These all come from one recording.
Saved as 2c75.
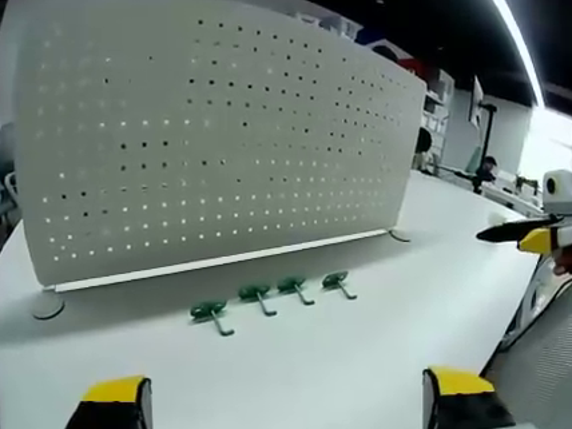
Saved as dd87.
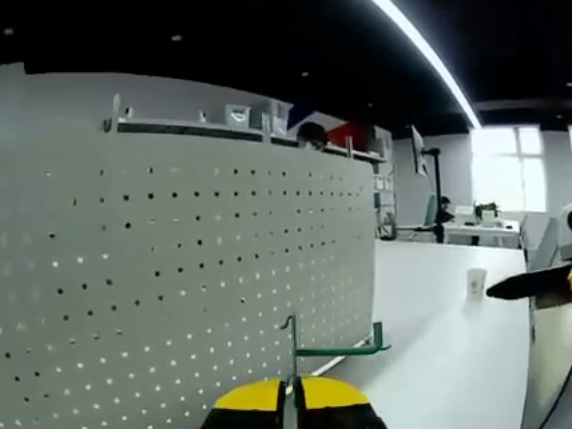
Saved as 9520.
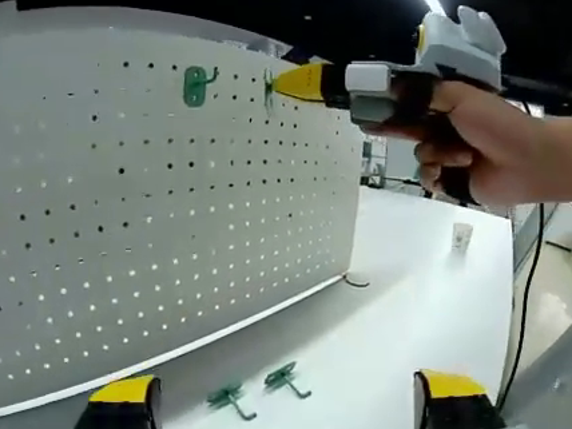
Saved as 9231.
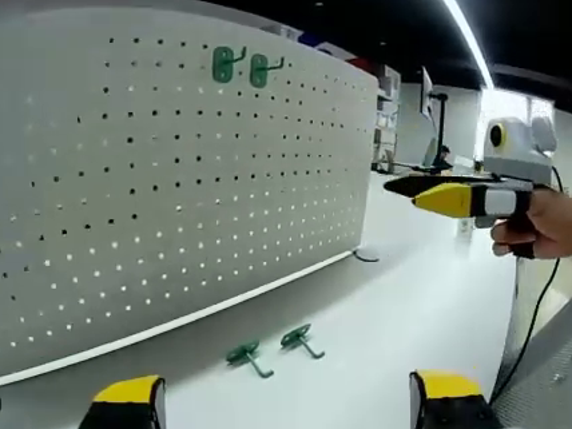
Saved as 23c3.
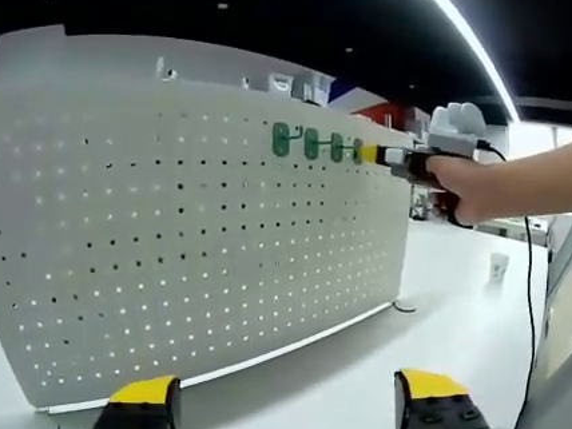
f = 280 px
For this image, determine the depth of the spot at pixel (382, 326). 488 mm
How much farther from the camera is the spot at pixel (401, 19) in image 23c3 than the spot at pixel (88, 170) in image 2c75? 2081 mm
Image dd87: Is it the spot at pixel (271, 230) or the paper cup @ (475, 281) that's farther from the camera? the paper cup @ (475, 281)
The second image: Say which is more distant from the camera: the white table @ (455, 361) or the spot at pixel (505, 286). the white table @ (455, 361)
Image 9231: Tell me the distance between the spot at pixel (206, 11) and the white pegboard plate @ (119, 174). 3202 mm
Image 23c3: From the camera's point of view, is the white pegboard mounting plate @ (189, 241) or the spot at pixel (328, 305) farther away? the spot at pixel (328, 305)
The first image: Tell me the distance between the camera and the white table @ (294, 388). 224 mm
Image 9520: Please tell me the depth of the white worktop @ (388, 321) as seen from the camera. 407 mm
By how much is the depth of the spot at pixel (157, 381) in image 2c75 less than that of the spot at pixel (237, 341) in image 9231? 107 mm
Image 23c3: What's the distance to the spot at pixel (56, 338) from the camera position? 208 mm
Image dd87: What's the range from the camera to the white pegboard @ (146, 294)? 249 mm
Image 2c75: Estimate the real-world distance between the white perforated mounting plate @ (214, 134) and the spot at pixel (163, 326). 238 mm
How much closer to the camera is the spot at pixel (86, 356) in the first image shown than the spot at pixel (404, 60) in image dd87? 2752 mm
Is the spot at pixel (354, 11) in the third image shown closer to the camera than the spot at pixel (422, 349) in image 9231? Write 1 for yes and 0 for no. 0
